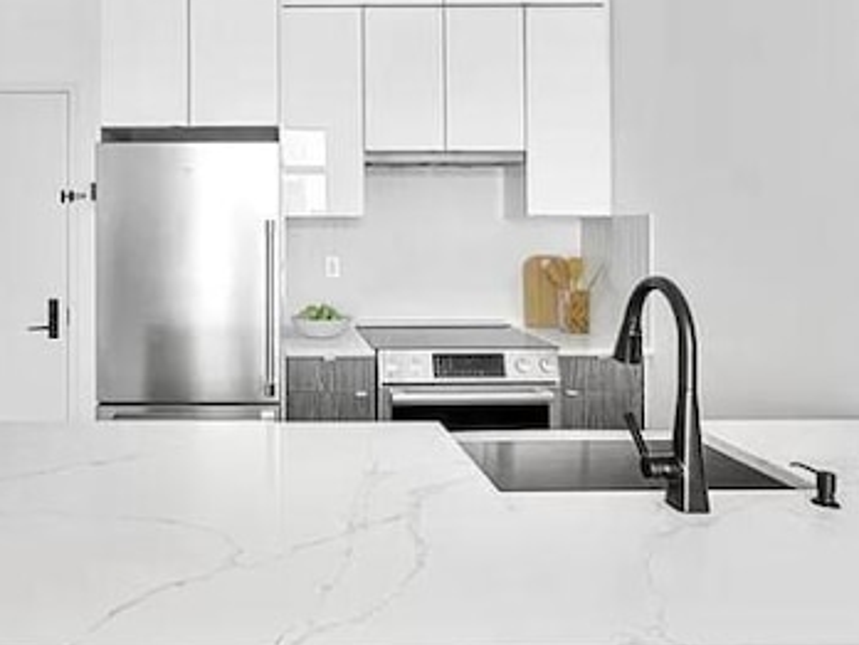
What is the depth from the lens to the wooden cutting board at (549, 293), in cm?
516.0
